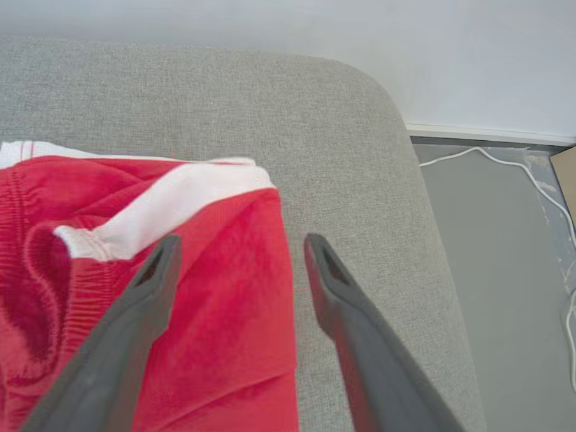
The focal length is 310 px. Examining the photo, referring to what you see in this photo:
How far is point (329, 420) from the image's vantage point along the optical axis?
20.3 centimetres

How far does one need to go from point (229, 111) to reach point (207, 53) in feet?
0.204

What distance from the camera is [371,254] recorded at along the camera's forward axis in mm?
252

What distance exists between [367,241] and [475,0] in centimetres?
31.6

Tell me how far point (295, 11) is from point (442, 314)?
1.072 feet

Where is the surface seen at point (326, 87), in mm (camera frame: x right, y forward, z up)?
(36, 299, 122)

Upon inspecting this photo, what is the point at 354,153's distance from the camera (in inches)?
11.03

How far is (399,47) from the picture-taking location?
0.409 m

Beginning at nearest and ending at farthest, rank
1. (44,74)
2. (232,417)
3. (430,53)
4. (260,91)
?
(232,417) < (44,74) < (260,91) < (430,53)

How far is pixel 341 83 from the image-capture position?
30.9 centimetres

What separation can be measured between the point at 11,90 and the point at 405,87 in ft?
1.624

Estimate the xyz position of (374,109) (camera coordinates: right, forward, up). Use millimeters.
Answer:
(84, 314, 105)

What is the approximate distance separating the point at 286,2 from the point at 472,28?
0.796ft

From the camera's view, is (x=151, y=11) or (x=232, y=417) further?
(x=151, y=11)

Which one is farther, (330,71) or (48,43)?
(330,71)

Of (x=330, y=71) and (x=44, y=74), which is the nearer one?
(x=44, y=74)

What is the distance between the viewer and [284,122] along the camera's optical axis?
0.863ft

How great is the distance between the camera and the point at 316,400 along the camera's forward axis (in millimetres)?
202

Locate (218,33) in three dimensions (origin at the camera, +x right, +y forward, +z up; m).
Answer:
(-0.078, 0.339, 0.207)

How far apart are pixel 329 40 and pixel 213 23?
141 mm

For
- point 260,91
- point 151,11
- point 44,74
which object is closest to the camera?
point 44,74

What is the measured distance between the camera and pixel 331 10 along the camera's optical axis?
339 mm

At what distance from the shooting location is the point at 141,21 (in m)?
0.307
